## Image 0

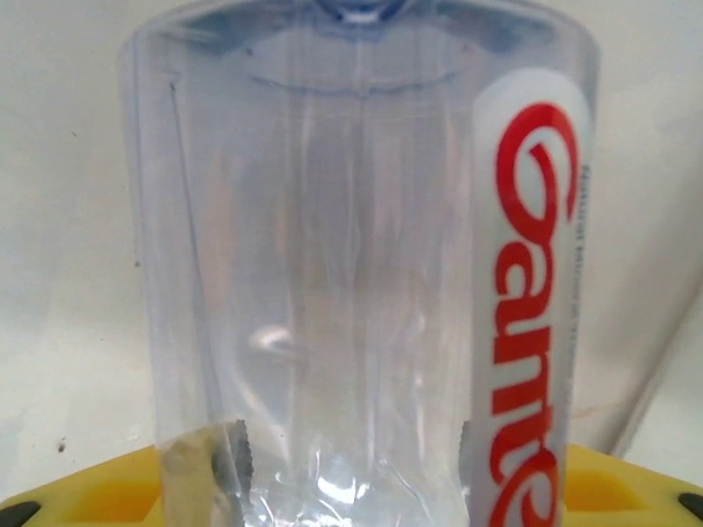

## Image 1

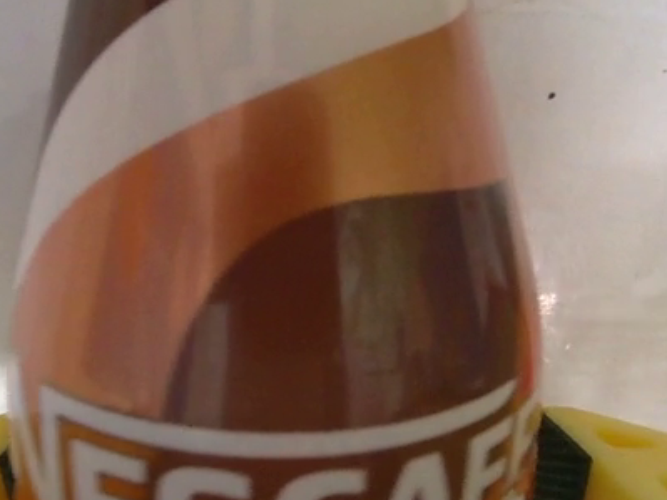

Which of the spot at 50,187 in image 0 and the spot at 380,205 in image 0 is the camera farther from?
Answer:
The spot at 50,187 in image 0
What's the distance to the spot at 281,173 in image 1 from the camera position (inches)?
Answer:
About 1.8 inches
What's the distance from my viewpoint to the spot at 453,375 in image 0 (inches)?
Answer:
About 3.6 inches
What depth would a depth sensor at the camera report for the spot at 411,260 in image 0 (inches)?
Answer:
About 3.6 inches
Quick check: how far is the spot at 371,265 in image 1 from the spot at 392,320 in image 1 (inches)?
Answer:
About 0.2 inches
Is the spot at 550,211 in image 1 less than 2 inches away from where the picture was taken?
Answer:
Nope
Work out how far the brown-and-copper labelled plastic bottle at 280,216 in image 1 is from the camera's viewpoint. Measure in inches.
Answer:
About 1.8 inches
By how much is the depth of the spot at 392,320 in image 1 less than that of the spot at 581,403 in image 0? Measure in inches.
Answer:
3.2 inches
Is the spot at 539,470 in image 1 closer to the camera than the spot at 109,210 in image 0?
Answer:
Yep
